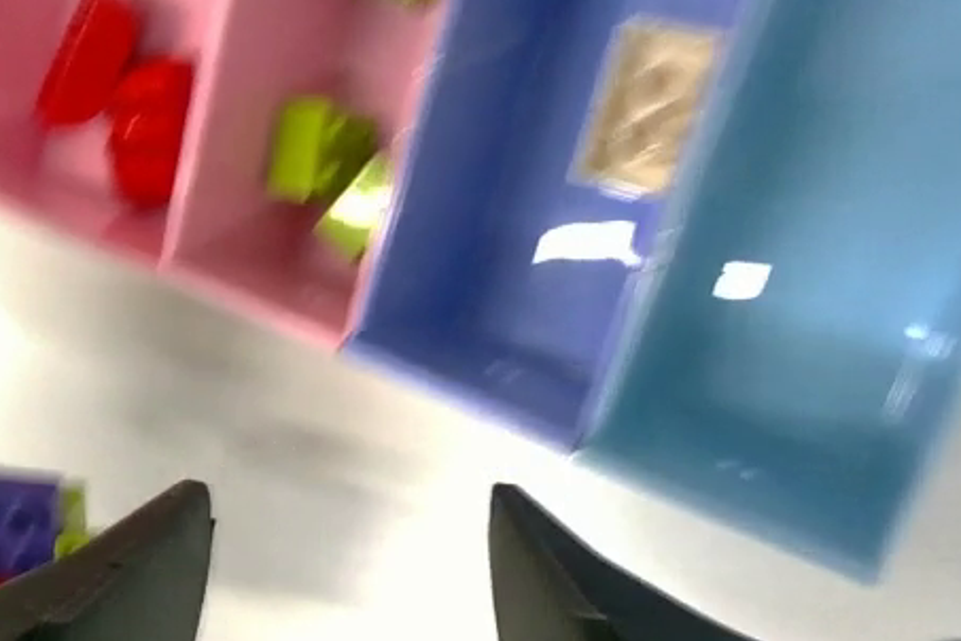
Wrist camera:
Prompt: When listing objects in order starting from the image's right edge, does the red lego located at 98,43 come after or before the gripper?
Response: After

Prompt: If you had to point to where the blue bin located at 853,213 isn't, would you point right or left of centre?
Response: Left

